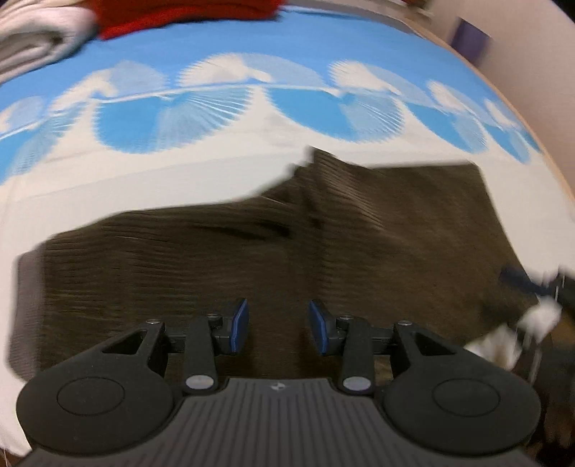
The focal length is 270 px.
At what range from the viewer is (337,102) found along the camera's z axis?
0.43 m

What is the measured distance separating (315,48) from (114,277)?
670mm

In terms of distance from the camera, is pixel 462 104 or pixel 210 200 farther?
pixel 462 104

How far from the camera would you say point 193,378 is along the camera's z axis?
0.197ft

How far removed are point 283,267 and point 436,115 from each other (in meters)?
0.54

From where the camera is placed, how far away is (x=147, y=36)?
51.8 centimetres

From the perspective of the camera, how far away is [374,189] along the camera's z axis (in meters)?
0.24

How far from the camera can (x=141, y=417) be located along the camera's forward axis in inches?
1.73

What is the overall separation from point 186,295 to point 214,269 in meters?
0.03

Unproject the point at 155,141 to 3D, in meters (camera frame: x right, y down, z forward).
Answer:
(-0.174, -0.137, 0.327)

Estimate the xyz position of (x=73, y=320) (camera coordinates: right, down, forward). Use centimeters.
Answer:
(-18.4, 7.2, 17.8)

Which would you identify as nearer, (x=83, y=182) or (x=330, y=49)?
(x=83, y=182)

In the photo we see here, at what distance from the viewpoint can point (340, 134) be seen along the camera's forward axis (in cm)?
38.4

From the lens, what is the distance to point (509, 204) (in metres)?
0.39

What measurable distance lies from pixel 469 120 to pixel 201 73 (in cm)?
65.3

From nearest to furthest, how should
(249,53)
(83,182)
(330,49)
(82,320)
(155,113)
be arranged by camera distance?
(82,320)
(83,182)
(155,113)
(249,53)
(330,49)

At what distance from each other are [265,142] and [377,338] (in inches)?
12.60

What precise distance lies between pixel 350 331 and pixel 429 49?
1.27 meters

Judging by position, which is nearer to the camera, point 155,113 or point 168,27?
point 155,113

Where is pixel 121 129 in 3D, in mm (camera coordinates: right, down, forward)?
(-241, -167, 331)

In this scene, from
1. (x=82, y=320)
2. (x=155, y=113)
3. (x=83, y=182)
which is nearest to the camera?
(x=82, y=320)

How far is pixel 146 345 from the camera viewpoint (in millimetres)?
72

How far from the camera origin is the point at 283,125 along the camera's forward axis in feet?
1.23
